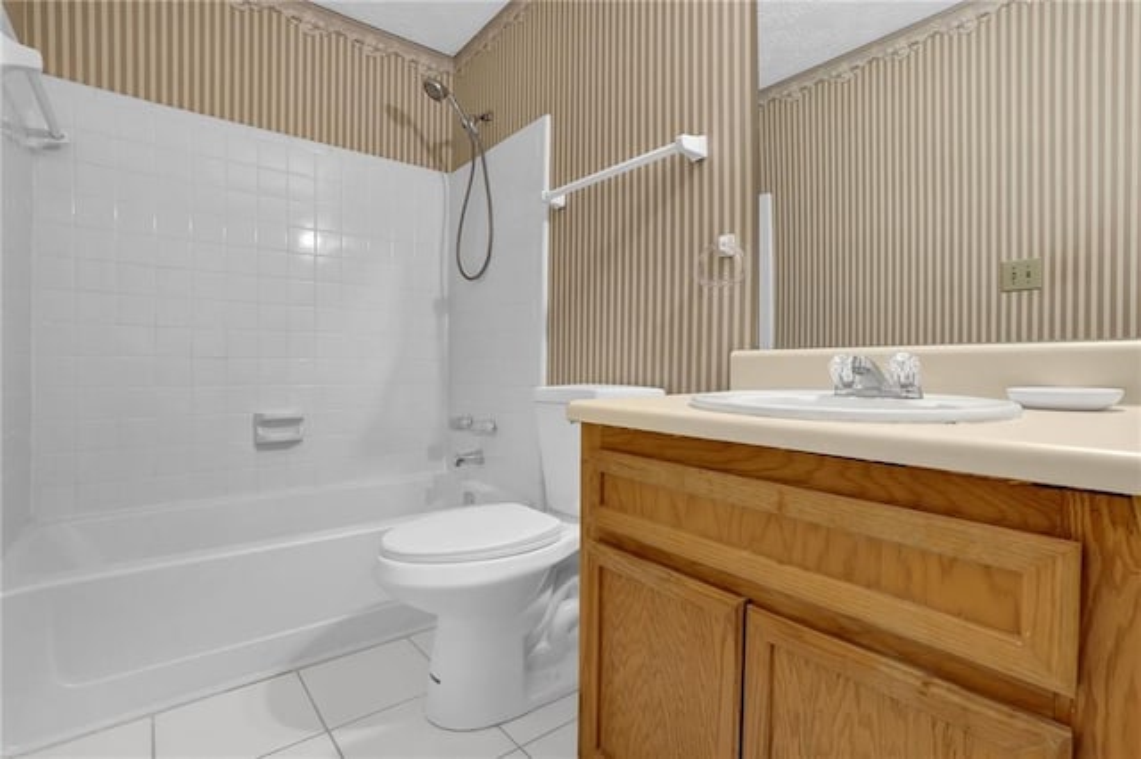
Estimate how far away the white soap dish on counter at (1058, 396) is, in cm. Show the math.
Endpoints: (1008, 398), (1124, 398)
Physical span ≈ 17.0 cm
Span in pixels = 1124 − 1008 = 116 px
Focal length ≈ 560 px
Distance = focal length × physical span / span in pixels = 560 × 17.0 / 116 = 82.1 cm
